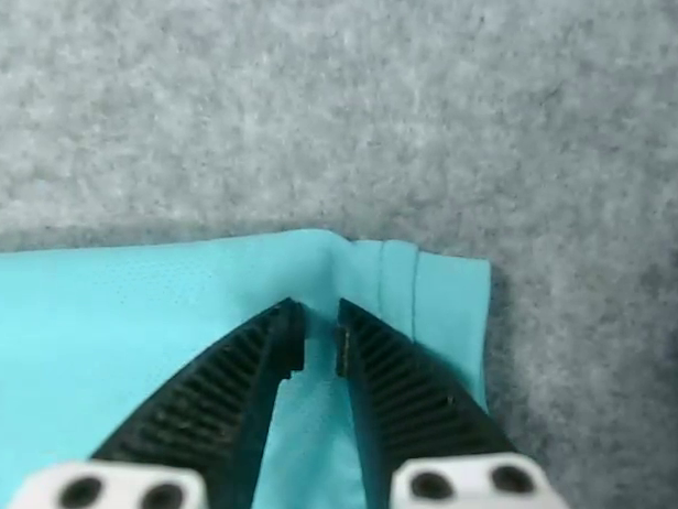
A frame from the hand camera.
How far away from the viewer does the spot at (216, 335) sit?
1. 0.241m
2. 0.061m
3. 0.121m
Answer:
3
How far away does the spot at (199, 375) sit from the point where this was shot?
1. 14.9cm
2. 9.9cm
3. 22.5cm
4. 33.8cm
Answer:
2
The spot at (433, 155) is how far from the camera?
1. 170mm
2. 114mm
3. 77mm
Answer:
2
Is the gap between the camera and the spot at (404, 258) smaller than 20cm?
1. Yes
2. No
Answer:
1
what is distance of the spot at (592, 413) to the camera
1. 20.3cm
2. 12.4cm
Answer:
2
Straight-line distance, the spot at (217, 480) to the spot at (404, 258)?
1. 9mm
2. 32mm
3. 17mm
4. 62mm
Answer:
4
